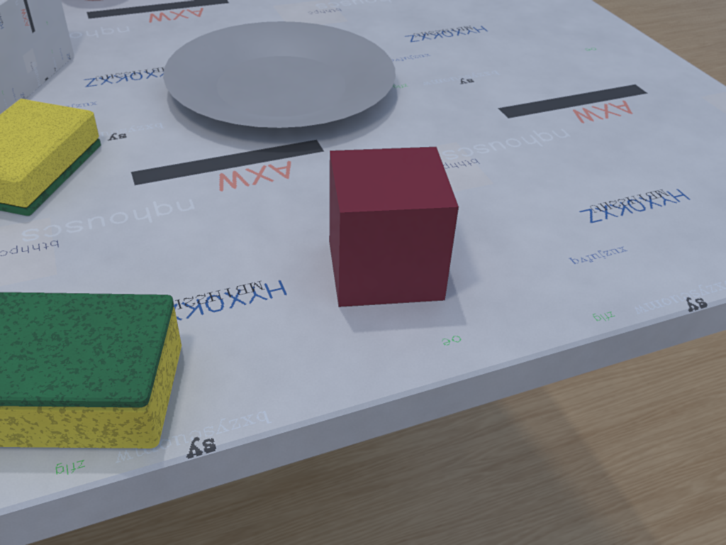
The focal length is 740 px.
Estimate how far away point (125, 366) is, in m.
0.319
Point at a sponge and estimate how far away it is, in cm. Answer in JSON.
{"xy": [41, 151], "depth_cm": 45.7}
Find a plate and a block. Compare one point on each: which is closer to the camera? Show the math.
Plate: at (279, 74), depth ~ 59.7 cm
Block: at (391, 226), depth ~ 36.9 cm
Comparison: 36.9 < 59.7
Closer: block
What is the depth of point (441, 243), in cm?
38.1
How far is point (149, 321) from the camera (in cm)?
34.0
